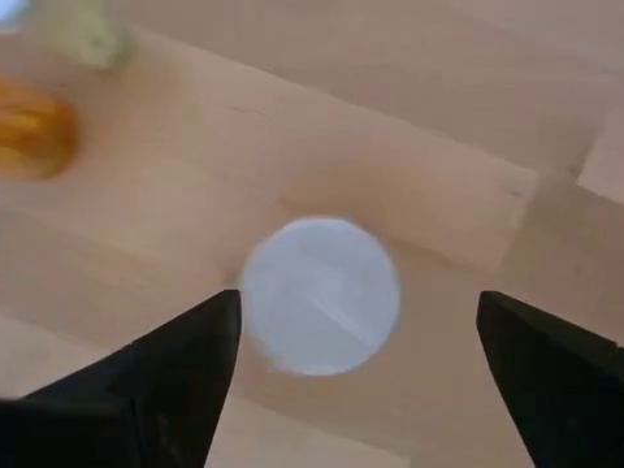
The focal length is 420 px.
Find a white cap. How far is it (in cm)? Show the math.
Pixel: (320, 281)
Edges: (320, 219), (320, 375)
Apparent size = 375 − 219 = 156 px
Physical size ≈ 4.4 cm
Depth = focal length × physical size ÷ apparent size = 420 × 4.4 ÷ 156 = 11.8 cm
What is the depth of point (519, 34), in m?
0.17
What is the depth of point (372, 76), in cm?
17.4
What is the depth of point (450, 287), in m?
0.18
